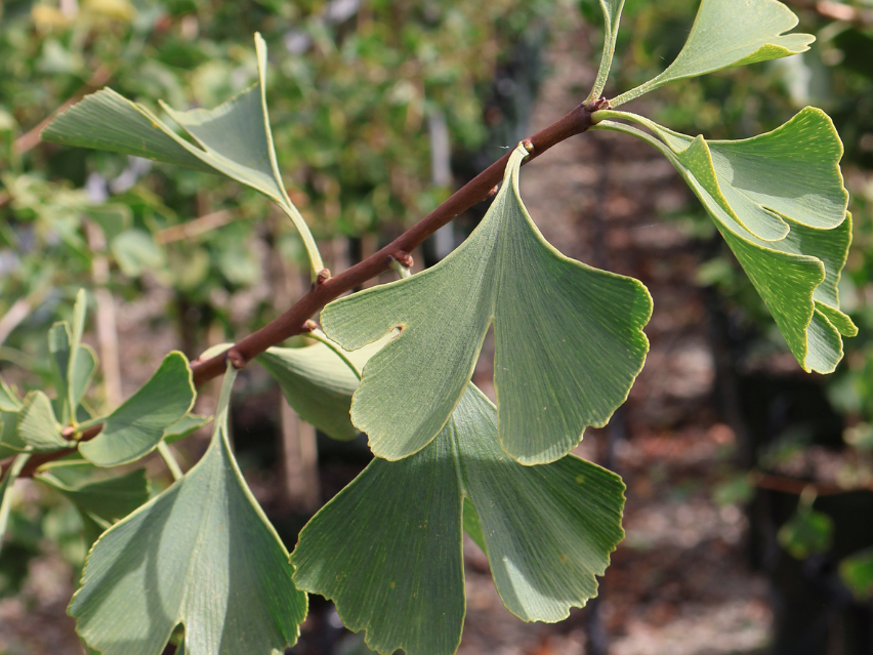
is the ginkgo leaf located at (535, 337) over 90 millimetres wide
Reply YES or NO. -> NO
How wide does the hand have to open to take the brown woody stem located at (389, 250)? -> About 5 millimetres, judging by the image.
